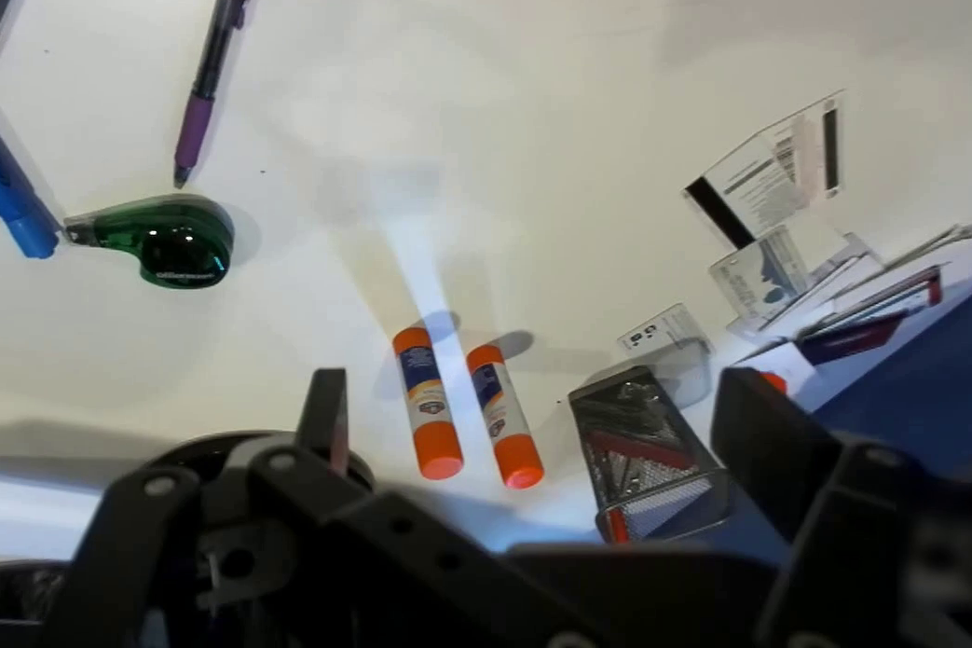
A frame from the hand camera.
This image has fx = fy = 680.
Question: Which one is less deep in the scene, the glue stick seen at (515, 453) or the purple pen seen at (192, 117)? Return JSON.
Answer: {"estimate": "purple pen"}

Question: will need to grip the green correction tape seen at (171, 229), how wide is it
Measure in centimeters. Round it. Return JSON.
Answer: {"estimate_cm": 4}

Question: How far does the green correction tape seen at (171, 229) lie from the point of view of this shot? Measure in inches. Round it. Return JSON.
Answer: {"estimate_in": 14}

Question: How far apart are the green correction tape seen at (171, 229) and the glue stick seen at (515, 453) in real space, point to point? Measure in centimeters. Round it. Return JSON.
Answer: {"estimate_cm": 25}

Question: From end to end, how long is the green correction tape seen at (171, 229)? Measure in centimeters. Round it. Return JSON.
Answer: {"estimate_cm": 8}

